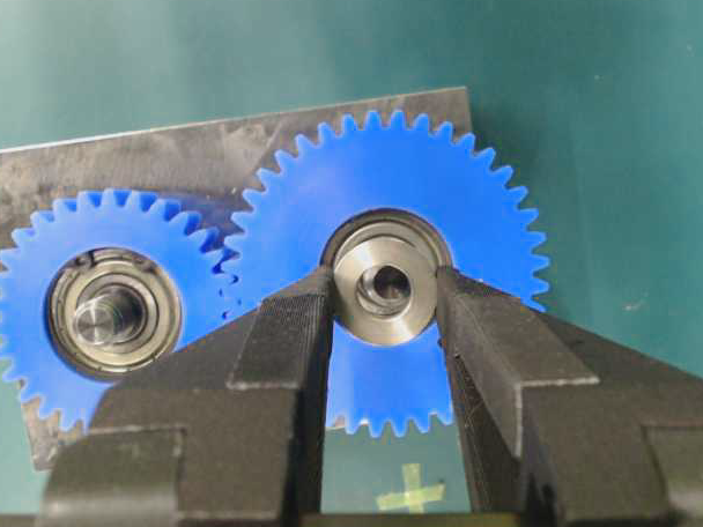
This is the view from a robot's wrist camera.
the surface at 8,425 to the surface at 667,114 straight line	0.245 meters
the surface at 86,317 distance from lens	0.174 meters
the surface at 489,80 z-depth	0.248 meters
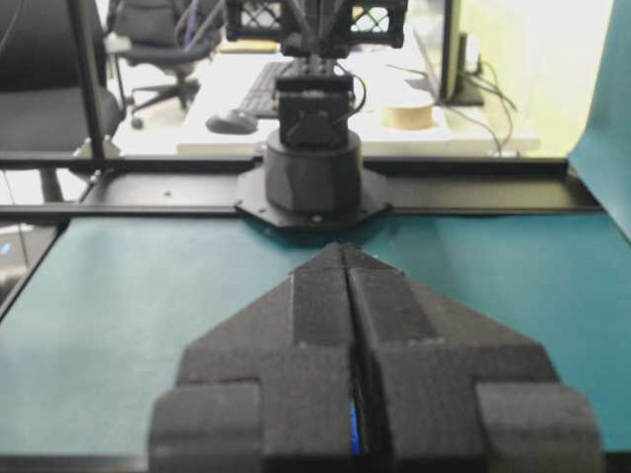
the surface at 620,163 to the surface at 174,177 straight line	0.483 meters
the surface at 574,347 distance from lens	0.474 meters
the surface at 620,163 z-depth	0.636 meters
